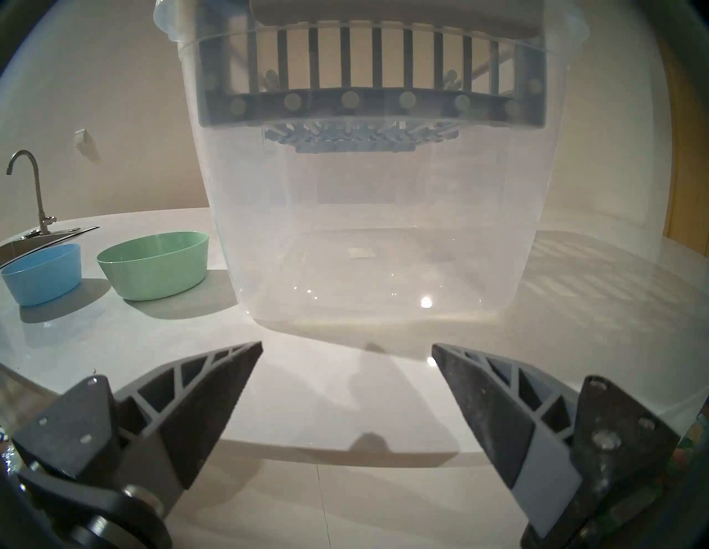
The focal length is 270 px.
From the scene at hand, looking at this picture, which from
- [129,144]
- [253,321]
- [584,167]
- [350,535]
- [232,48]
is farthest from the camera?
[129,144]

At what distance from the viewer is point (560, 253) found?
37.4cm

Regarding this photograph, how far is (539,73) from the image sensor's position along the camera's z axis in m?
0.135

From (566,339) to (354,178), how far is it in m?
0.194

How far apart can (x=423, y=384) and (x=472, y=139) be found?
14.9 centimetres

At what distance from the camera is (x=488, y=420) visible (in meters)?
0.073

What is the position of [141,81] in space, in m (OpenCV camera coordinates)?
(-0.931, -0.851, 0.966)

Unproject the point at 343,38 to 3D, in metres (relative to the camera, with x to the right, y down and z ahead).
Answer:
(-0.003, -0.124, 0.128)

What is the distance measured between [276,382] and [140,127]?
1460mm

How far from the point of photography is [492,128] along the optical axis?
153 millimetres

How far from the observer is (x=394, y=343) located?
7.36 inches

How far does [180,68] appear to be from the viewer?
96.1 centimetres

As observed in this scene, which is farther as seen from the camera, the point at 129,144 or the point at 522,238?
the point at 129,144

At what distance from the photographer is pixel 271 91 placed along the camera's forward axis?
14.1 cm

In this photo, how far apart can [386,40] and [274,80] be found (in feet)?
0.214

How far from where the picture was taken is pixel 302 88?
0.141m

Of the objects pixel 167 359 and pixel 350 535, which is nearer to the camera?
pixel 350 535

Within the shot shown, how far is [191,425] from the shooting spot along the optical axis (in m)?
0.066

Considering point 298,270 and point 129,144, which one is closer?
point 298,270

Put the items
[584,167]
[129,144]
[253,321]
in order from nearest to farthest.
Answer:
[253,321] < [584,167] < [129,144]

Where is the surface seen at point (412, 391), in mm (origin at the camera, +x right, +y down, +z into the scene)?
(35, 67, 146)

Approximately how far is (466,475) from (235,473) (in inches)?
3.83

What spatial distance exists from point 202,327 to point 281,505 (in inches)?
6.15
